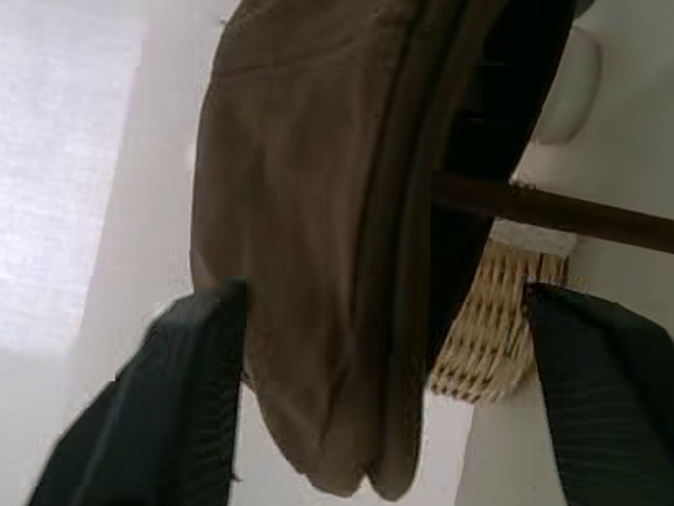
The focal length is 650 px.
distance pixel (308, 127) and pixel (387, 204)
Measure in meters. From pixel (308, 127) to pixel (387, 204) it is 0.025 meters.
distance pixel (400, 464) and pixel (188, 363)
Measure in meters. From pixel (400, 464) to pixel (188, 363) it is 0.056 meters.
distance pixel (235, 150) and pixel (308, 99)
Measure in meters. From pixel (235, 150) to pixel (308, 99) it is 0.037 meters.
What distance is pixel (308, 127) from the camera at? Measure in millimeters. Looking through the camera, pixel (308, 127) is about 113 millimeters away.
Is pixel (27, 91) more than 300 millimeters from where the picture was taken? Yes
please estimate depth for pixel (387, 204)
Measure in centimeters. Along the camera's viewing axis, pixel (387, 204) is 9.6 centimeters out.
